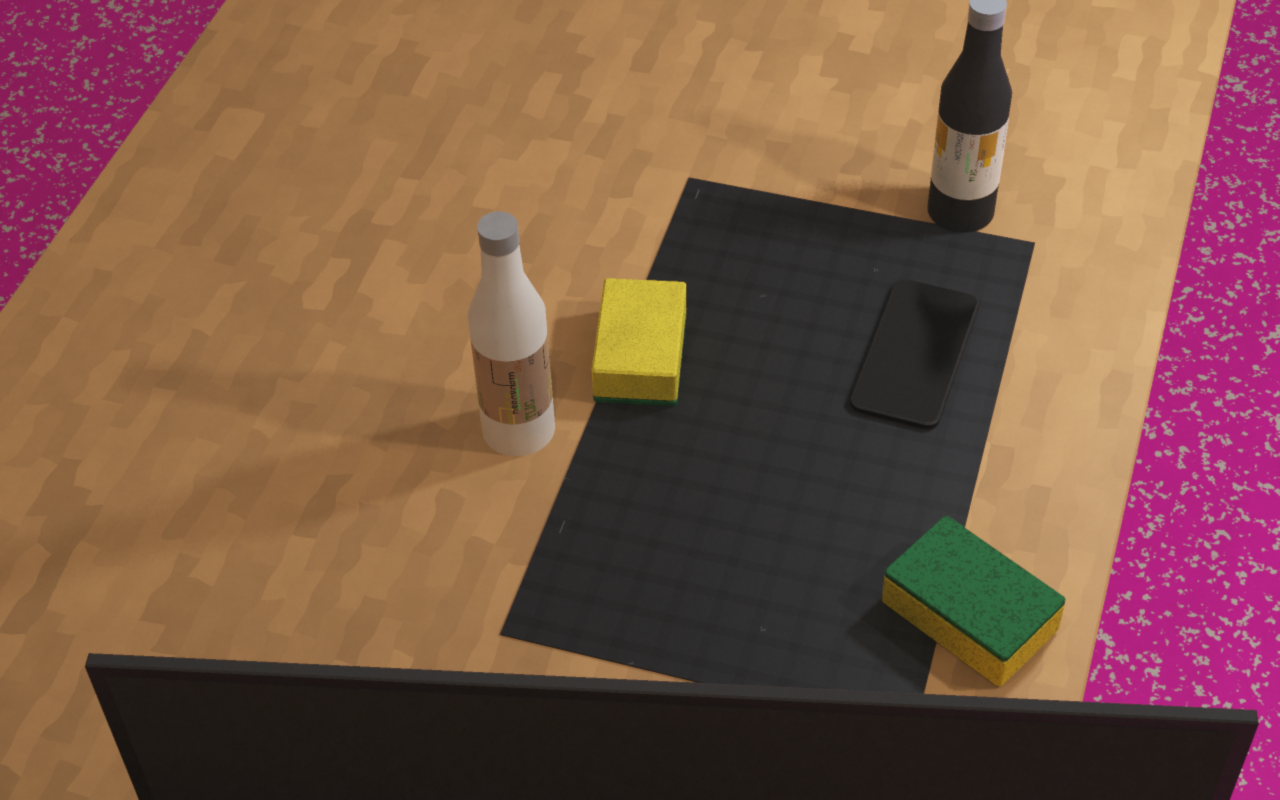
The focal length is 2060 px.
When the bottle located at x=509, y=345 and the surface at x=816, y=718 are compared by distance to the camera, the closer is the surface at x=816, y=718.
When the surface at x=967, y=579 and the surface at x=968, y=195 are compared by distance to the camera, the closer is the surface at x=967, y=579.
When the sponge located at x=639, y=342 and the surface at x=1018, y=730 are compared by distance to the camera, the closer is the surface at x=1018, y=730.
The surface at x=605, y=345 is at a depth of 1.69 meters.
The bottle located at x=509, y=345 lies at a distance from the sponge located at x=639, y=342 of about 0.16 meters.
